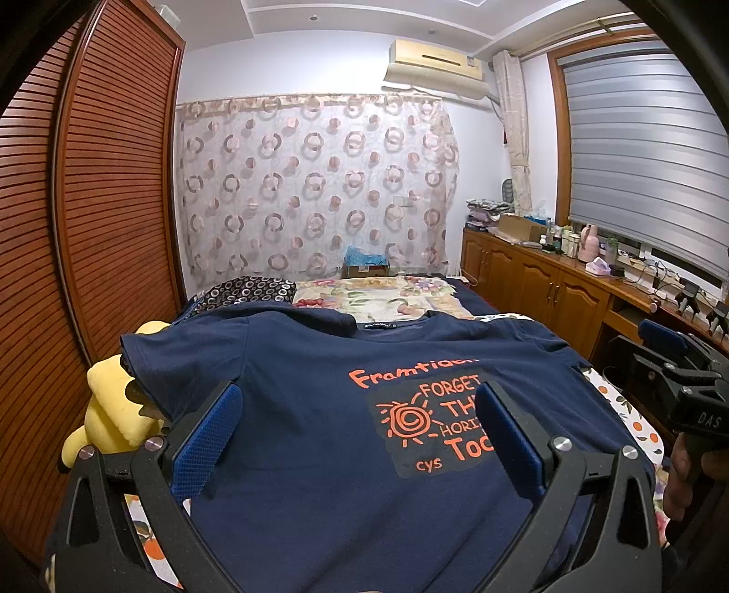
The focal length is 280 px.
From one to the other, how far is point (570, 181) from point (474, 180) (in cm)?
87.8

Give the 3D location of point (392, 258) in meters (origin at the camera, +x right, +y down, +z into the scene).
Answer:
(0.280, -0.391, 2.262)

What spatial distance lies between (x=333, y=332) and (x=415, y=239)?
1.931m

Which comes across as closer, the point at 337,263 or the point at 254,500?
the point at 254,500

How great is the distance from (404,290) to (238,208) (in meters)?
1.409

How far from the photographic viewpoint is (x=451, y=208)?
219.2 centimetres

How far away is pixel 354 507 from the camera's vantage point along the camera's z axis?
202 mm

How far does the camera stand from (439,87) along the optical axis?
1694mm

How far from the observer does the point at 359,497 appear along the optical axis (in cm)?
21.1

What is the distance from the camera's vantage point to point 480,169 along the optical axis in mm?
2096

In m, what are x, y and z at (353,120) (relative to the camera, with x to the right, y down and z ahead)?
(-0.030, -1.426, 1.813)

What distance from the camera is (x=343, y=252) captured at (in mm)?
2199

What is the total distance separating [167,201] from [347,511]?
1.345 metres

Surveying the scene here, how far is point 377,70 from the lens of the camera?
1.663 metres

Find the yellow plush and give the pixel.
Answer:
(114, 411)

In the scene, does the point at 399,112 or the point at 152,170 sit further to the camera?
the point at 399,112

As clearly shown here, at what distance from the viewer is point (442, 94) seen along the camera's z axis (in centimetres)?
178.6
